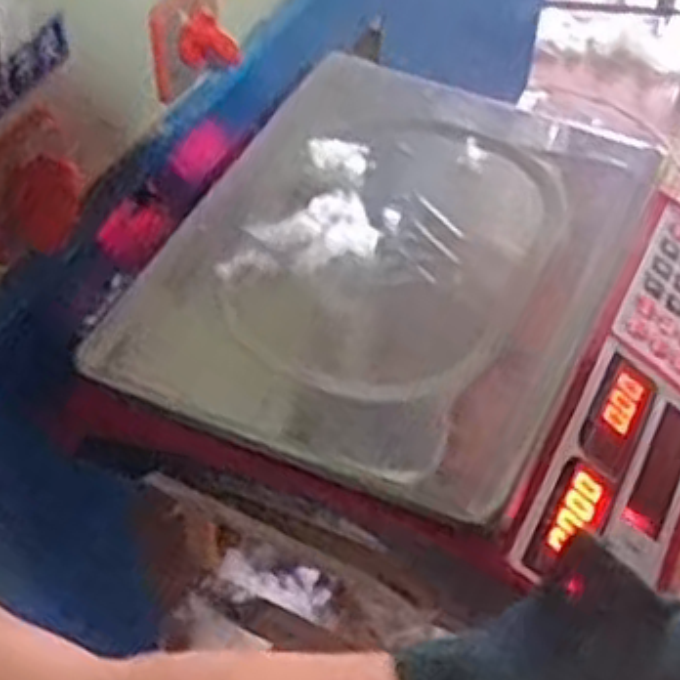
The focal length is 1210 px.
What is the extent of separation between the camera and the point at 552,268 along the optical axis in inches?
26.17

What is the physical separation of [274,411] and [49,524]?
0.768ft

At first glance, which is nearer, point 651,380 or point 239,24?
point 651,380

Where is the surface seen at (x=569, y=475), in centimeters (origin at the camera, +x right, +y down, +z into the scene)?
(11.6, 6.9, 60.3)

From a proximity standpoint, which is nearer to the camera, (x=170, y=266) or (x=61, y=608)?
(x=170, y=266)

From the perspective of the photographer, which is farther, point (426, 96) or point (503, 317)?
point (426, 96)

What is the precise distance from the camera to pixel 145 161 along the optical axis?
679mm

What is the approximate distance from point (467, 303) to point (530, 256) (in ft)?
0.180

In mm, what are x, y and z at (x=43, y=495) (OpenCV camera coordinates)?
(-188, 99, 786)

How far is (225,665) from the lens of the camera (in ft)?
0.906

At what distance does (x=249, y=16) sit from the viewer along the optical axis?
29.48 inches

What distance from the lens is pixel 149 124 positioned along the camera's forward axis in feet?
2.220

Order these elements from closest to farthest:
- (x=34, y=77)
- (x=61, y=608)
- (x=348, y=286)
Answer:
(x=34, y=77) < (x=348, y=286) < (x=61, y=608)

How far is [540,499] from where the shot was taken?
58.7cm

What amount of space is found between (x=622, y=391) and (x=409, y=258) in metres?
0.136

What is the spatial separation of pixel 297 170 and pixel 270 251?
81 mm

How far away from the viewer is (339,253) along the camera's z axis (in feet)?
2.077

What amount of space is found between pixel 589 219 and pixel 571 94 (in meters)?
0.963

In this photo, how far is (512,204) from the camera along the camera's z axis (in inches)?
26.85

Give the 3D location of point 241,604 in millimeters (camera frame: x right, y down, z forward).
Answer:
(-64, 173, 794)

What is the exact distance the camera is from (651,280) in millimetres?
689

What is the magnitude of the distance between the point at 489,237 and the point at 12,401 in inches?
12.59

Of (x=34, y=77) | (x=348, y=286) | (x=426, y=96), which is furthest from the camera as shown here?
(x=426, y=96)
